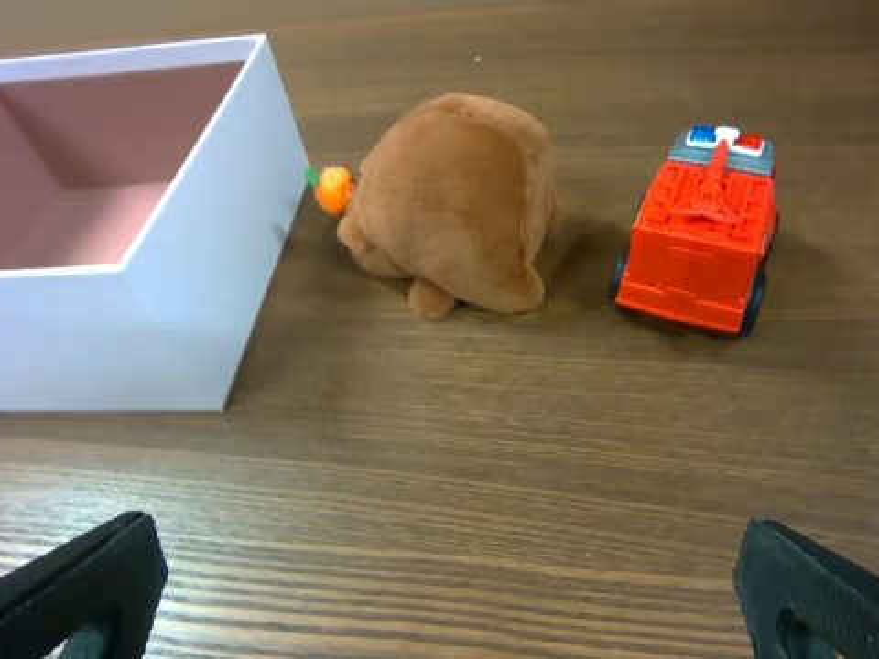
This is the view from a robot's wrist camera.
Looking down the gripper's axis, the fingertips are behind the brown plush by 179mm.
